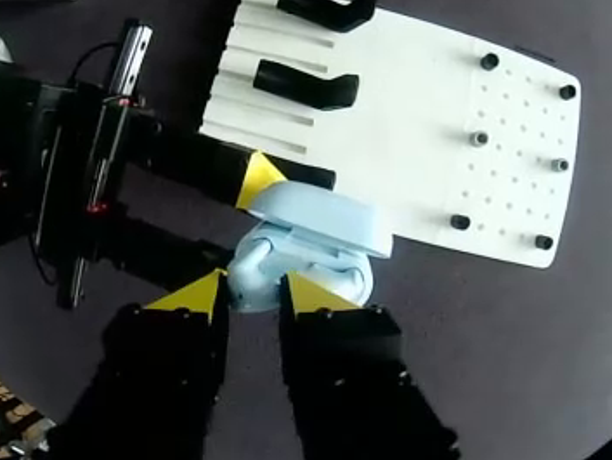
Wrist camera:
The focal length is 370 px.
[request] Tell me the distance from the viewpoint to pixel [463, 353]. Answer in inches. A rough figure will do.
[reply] 11 in.
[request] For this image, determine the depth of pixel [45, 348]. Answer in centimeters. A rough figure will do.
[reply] 29 cm.
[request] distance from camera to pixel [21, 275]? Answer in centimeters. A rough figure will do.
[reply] 29 cm.
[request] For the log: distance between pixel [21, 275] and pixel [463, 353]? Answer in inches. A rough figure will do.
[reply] 16 in.
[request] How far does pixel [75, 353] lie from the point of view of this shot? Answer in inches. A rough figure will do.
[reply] 11 in.
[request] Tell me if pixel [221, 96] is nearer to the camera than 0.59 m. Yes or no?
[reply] Yes.
